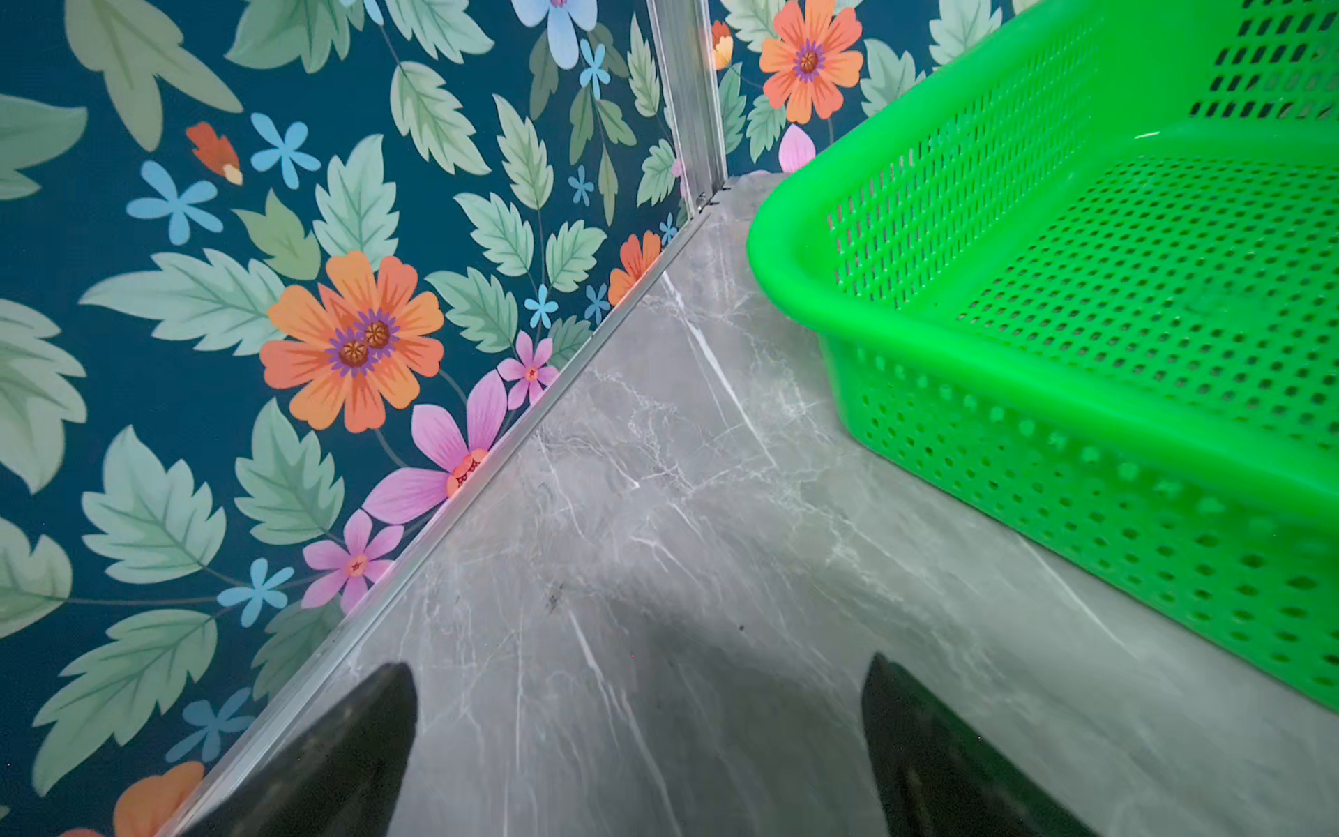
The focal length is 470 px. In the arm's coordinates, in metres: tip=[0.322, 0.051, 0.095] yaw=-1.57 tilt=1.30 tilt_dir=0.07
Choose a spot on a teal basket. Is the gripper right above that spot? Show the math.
Teal basket: pixel (1053, 259)
Going straight down, the gripper lands at: (710, 790)
Error right in the image ≈ 0.227 m
Error up in the image ≈ 0.224 m
Image right, in the arm's axes = (cos(yaw), sin(yaw)) = (cos(-1.57), sin(-1.57)) = (0.001, -1.000)
Image up, in the arm's axes = (-sin(yaw), cos(yaw)) = (1.000, 0.001)
Move = error right × image right + error up × image up = 0.227 × (0.001, -1.000) + 0.224 × (1.000, 0.001) = (0.224, -0.227) m
New position = tip + move = (0.322, 0.051) + (0.224, -0.227) = (0.546, -0.176) m
Length of the move = √(0.224² + (-0.227)²) = 0.319 m
Lined up (within 0.02 m)? 0.319 ≥ 0.02, so no
